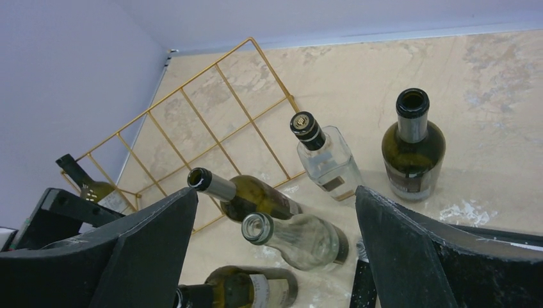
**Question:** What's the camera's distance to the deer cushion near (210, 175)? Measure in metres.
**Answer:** Not in the image

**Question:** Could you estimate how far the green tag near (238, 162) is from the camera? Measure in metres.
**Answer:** Can't see any green tag

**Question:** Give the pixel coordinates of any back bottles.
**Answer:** (274, 194)

